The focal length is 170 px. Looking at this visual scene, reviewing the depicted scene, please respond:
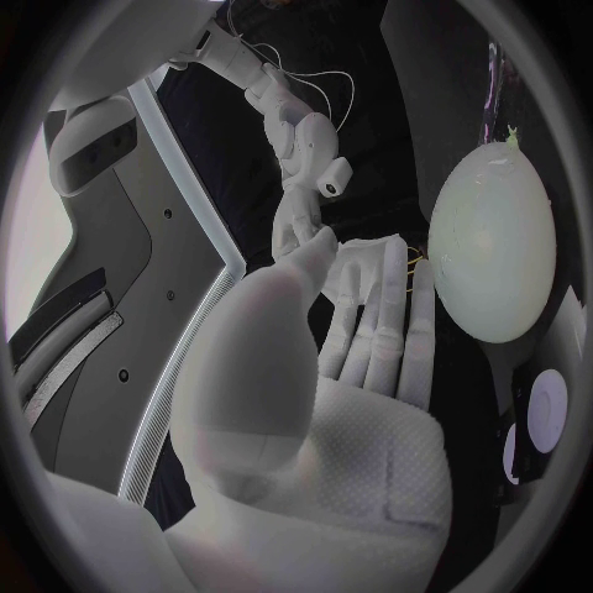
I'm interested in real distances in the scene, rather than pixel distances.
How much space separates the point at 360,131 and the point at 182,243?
1.45m

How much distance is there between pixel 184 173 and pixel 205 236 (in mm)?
525

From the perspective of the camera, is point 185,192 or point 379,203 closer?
point 379,203

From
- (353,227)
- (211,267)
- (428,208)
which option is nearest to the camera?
(428,208)

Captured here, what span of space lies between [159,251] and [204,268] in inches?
16.78

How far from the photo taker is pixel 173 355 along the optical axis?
1.12 metres

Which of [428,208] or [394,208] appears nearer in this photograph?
[428,208]

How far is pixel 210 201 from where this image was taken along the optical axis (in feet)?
4.54

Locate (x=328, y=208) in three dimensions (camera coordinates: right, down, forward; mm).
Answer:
(224, -541, 1192)

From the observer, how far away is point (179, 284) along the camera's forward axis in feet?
3.88

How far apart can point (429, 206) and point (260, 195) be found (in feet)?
3.91

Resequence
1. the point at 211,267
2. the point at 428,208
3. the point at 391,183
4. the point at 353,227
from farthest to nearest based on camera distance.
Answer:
the point at 211,267
the point at 353,227
the point at 391,183
the point at 428,208

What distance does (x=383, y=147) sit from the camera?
753mm

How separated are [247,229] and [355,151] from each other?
1.10 metres

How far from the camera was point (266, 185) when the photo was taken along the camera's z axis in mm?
1187

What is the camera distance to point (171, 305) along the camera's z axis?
112.6 centimetres

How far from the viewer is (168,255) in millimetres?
1090

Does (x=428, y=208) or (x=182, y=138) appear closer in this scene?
(x=428, y=208)

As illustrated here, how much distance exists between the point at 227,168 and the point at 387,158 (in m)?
1.20

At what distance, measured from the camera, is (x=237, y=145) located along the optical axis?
3.385ft

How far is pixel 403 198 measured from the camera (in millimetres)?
892

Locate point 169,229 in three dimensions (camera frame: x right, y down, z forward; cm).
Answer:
(-104.7, -44.4, 108.6)

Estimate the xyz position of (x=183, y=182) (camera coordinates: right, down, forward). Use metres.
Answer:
(-1.024, -0.821, 1.152)
